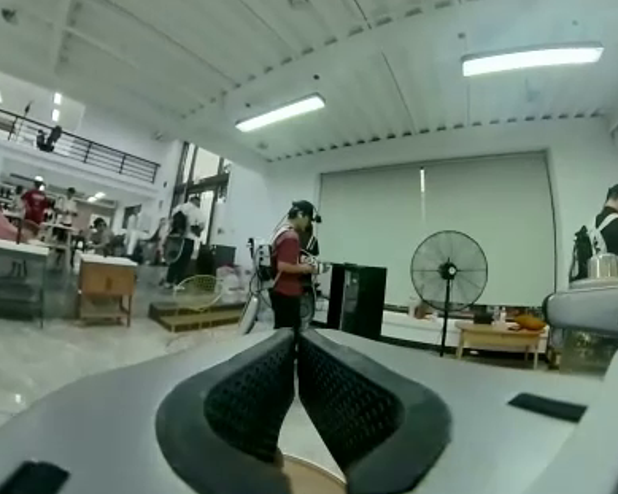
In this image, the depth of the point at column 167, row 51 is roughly 161 cm.
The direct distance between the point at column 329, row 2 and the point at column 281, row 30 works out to 48 cm.
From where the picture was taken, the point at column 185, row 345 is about 227 cm away.
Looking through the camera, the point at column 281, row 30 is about 148 cm away.
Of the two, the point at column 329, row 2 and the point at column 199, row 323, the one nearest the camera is the point at column 329, row 2.
